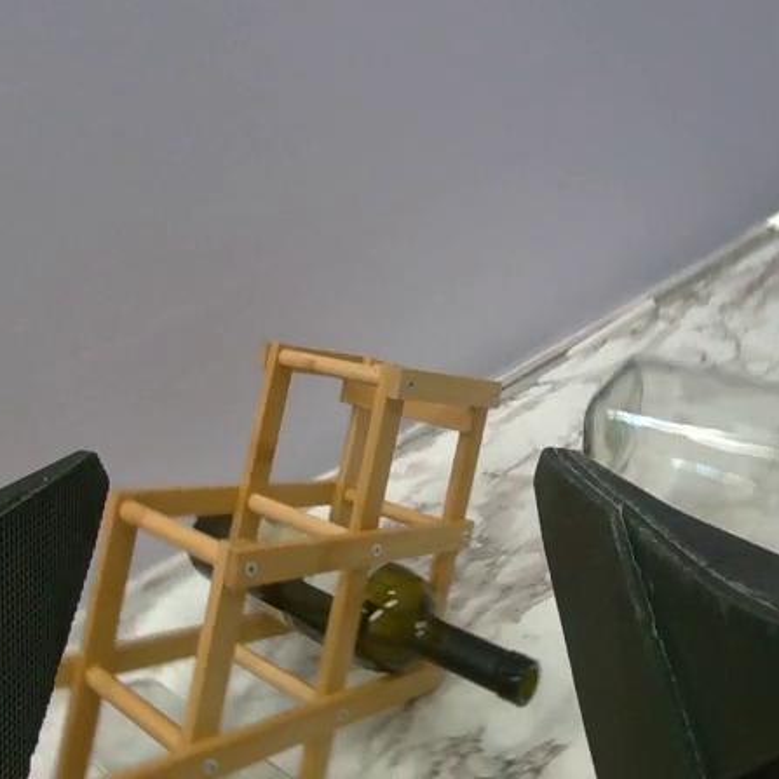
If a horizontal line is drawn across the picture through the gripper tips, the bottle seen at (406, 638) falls below it.
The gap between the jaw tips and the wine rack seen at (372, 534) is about 32.7 centimeters.
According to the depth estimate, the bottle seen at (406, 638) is 49.2 centimeters from the camera.
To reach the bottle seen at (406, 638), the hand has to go right.
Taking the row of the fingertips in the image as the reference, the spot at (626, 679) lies below it.
